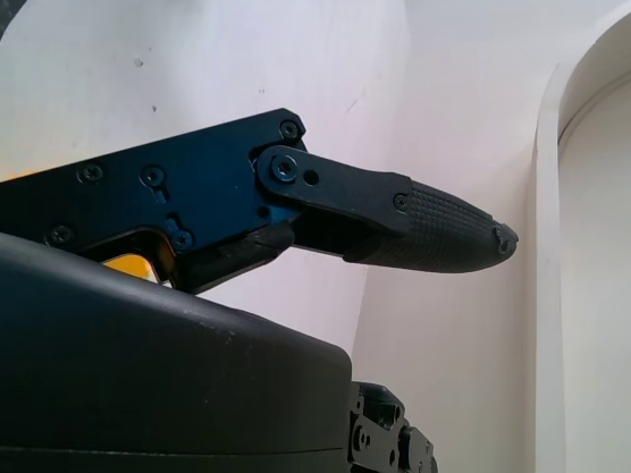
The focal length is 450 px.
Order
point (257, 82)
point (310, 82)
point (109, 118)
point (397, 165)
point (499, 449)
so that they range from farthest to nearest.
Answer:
point (397, 165) > point (499, 449) > point (310, 82) > point (257, 82) > point (109, 118)

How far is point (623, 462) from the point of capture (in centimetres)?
57.0

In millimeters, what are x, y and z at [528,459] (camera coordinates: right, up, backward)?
(257, -270, -531)

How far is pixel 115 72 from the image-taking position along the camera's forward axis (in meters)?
0.233

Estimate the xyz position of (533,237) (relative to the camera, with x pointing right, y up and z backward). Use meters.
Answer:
(0.302, -0.002, -0.615)

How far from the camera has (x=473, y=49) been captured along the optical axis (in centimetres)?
87.2

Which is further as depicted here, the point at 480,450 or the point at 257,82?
the point at 480,450

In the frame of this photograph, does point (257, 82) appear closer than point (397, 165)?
Yes

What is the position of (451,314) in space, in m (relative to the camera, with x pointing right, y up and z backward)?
(0.201, -0.116, -0.661)

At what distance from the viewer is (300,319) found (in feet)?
1.603

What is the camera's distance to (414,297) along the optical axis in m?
0.685

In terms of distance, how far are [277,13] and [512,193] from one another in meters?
0.499

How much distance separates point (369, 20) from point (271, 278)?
0.446 meters

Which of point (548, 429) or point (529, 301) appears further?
point (529, 301)

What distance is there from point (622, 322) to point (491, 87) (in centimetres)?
45.6

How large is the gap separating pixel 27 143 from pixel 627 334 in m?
0.744

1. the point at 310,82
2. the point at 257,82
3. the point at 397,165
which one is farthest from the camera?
the point at 397,165

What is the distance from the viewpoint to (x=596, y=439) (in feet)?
1.930

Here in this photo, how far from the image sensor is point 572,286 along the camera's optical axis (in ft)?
2.235

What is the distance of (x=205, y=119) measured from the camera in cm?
30.7

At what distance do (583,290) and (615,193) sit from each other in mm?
184

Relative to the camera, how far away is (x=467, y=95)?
0.831 metres

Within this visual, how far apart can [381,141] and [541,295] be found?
34.7cm
